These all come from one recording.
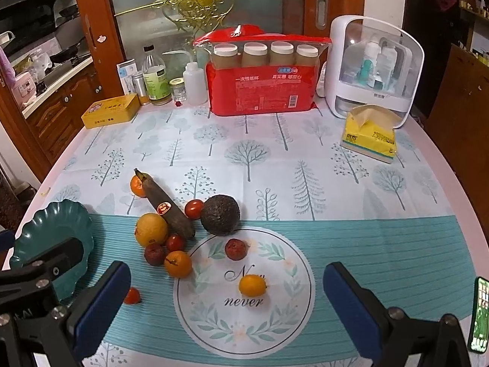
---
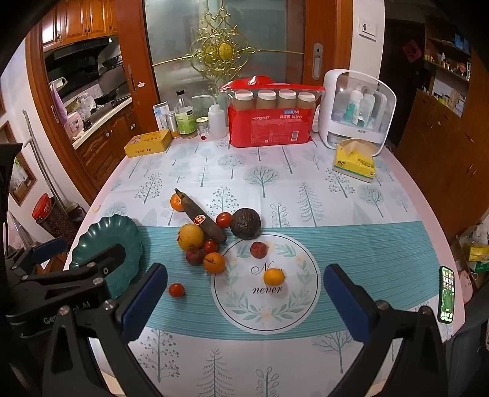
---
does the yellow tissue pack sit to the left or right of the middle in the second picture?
right
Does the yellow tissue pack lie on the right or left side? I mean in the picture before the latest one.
right
